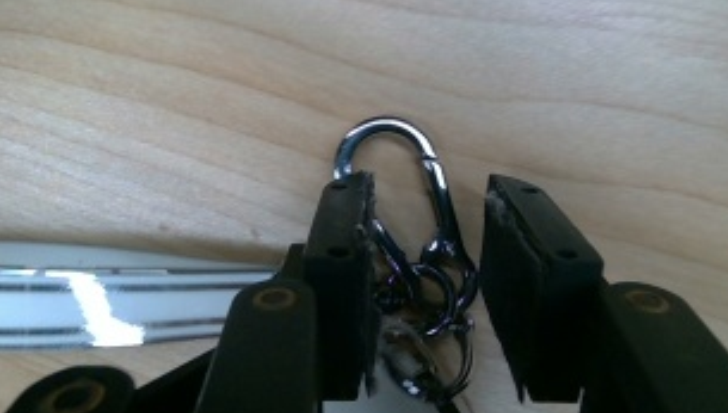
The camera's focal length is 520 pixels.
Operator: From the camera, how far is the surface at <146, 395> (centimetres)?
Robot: From where the picture was taken, the surface at <146, 395> is about 6.3 cm away.
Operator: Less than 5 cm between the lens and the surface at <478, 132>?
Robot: Nope.
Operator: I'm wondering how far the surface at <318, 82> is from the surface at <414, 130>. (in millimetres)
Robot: The direct distance between the surface at <414, 130> and the surface at <318, 82> works out to 23 mm.
